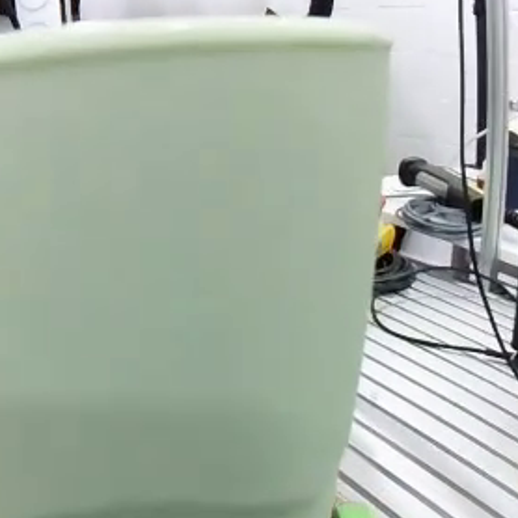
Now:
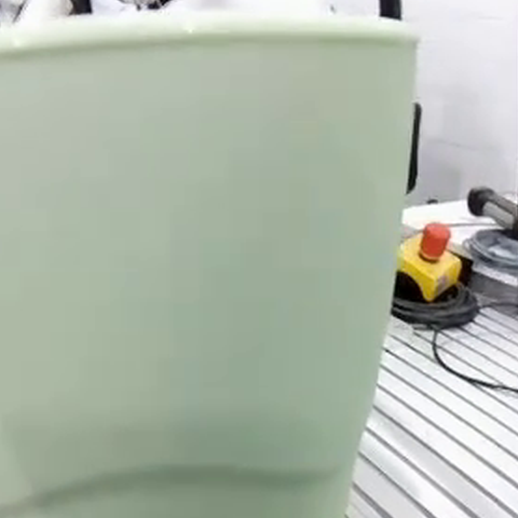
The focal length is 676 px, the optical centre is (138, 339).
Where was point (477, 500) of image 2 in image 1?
[434, 454]
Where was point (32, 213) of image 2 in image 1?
moved
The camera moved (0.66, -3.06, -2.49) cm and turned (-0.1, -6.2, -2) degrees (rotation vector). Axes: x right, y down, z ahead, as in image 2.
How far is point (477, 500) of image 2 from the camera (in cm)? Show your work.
Match in image 1: (434, 454)
Lens distortion: too large to triangulate
Depth by eye ≈ 48.2 cm
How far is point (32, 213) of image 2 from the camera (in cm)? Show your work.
Match in image 1: it moved, so can't triangulate
Depth by eye ≈ 6.1 cm
